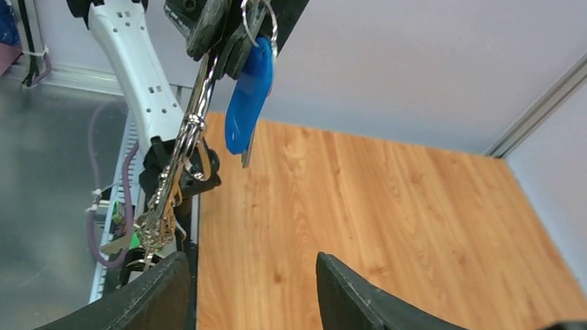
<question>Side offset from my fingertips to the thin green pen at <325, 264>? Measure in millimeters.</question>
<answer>I can't tell, because I don't see any thin green pen.</answer>
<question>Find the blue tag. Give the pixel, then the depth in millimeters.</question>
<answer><248, 85>, 135mm</answer>
